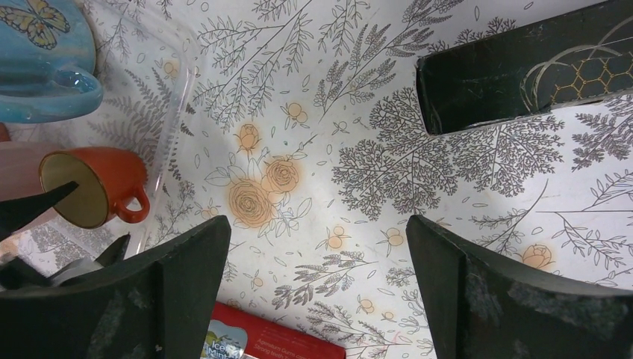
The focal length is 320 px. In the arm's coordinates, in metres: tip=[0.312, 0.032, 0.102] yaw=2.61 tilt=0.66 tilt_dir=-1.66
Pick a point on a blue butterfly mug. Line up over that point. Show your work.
Blue butterfly mug: pixel (38, 78)
Where the gripper would land: (360, 173)
Offset right in the picture ≈ -0.224 m
Offset up in the picture ≈ 0.070 m
Picture right, in the arm's axes = (cos(yaw), sin(yaw)) = (cos(2.61), sin(2.61)) = (-0.862, 0.507)
Picture up, in the arm's axes = (-sin(yaw), cos(yaw)) = (-0.507, -0.862)
Move = offset right * picture right + offset up * picture up = -0.224 * (-0.862, 0.507) + 0.070 * (-0.507, -0.862) = (0.158, -0.174) m
New position = tip + move = (0.312, 0.032) + (0.158, -0.174) = (0.470, -0.142) m
Length of the move = sqrt(0.158^2 + (-0.174)^2) = 0.235 m
Lined up before the move (within 0.02 m)? 0.235 >= 0.02, so no
